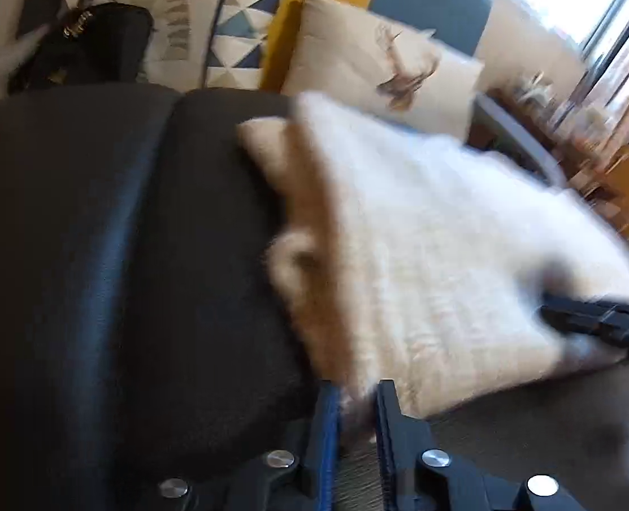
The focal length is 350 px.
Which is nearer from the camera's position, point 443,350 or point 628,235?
point 443,350

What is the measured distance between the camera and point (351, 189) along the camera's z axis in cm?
16.5

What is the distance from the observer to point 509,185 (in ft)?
0.96

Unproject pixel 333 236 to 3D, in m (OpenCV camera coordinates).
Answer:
(0.008, -0.008, 0.146)

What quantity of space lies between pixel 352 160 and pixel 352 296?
0.09 m

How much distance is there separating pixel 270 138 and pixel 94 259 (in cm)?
12.7

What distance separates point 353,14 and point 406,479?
82.4 cm

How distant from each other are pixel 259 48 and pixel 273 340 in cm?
68.3

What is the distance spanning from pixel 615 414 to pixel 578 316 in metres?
0.10

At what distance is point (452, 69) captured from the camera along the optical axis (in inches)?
29.22

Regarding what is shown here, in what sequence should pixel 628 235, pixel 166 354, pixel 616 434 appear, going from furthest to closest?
pixel 628 235 → pixel 616 434 → pixel 166 354

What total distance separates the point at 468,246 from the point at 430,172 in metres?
0.07

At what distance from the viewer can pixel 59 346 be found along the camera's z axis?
0.377 ft

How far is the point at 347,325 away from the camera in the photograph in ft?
0.41

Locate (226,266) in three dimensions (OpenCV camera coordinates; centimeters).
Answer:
(-4.3, 0.5, 16.8)

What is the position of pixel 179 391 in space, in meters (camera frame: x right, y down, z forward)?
(-0.053, 0.050, 0.119)

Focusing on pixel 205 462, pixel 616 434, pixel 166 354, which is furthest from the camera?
pixel 616 434

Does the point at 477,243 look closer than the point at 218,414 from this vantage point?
No

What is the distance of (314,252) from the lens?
149mm

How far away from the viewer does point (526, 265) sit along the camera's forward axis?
200 millimetres

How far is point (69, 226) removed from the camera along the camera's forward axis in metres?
0.16

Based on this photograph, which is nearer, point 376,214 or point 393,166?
point 376,214

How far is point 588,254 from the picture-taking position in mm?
260
